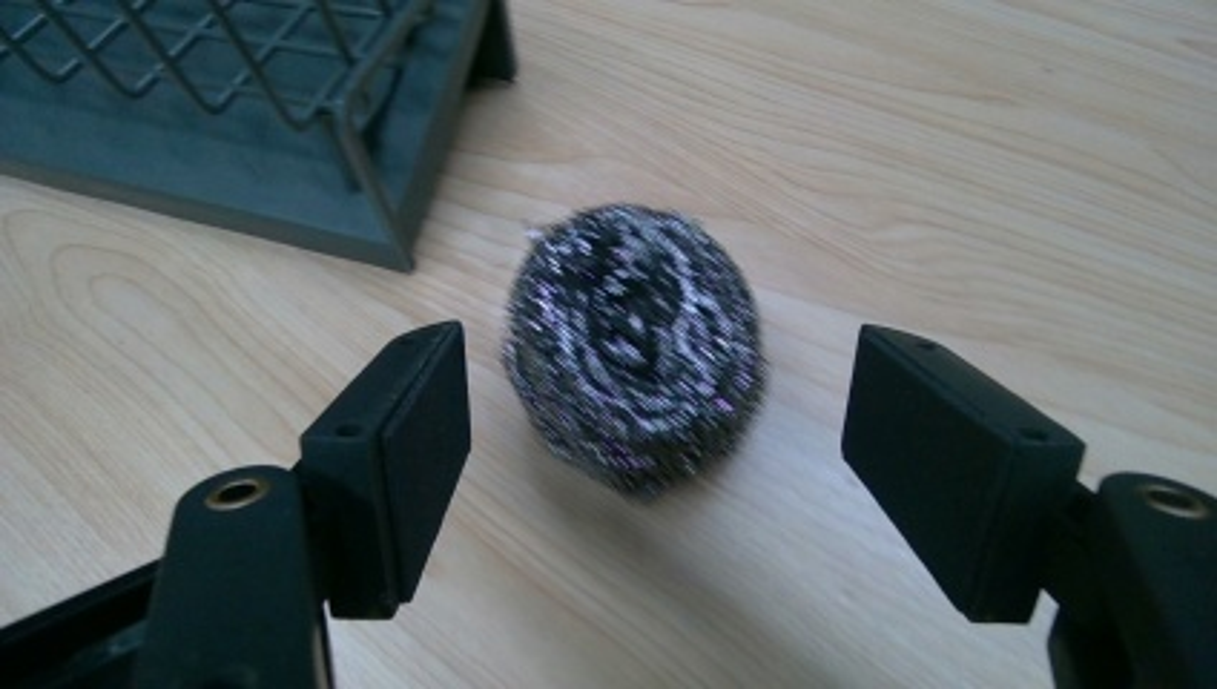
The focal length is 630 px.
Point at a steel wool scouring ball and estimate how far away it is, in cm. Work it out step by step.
Location: (632, 348)
Edge pixels: (572, 218), (697, 470)
Apparent size = √((697 - 572)² + (470 - 218)²) = 281 px
Actual size ≈ 6.5 cm
Distance from the camera = focal length · actual size / apparent size = 630 · 6.5 / 281 = 14.6 cm
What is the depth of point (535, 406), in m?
0.14
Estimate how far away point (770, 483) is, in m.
0.16
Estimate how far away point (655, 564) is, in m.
0.15
